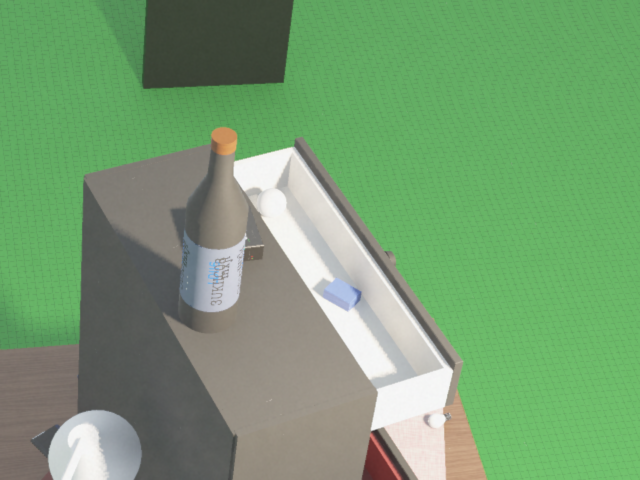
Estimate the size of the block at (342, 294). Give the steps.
Real size ≈ 4.7 cm
Opposite edges: (327, 286), (356, 303)
Size in pixels = sqrt((356 - 327)^2 + (303 - 286)^2) = 34 px
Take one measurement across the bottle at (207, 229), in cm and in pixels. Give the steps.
Real size ≈ 7.4 cm
Opposite edges: (185, 227), (245, 233)
Size in pixels = sqrt((245 - 185)^2 + (233 - 227)^2) = 60 px
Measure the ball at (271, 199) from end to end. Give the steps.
Real size ≈ 4.2 cm
Opposite edges: (271, 188), (271, 217)
Size in pixels = 217 - 188 = 29 px
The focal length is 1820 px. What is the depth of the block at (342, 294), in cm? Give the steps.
Distance from the camera = focal length * real size / size in pixels = 1820 * 4.7 / 34 = 251.6 cm
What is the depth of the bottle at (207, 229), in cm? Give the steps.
Distance from the camera = focal length * real size / size in pixels = 1820 * 7.4 / 60 = 224.5 cm
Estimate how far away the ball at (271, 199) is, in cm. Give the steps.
Distance from the camera = focal length * real size / size in pixels = 1820 * 4.2 / 29 = 263.6 cm
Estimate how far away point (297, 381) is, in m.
2.28
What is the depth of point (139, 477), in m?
2.62
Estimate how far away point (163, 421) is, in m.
2.45
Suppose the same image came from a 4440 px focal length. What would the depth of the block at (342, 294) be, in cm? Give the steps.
Distance from the camera = focal length * real size / size in pixels = 4440 * 4.7 / 34 = 613.8 cm
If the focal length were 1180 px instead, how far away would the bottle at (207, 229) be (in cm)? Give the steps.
Distance from the camera = focal length * real size / size in pixels = 1180 * 7.4 / 60 = 145.5 cm
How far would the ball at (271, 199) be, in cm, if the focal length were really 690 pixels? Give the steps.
Distance from the camera = focal length * real size / size in pixels = 690 * 4.2 / 29 = 99.9 cm
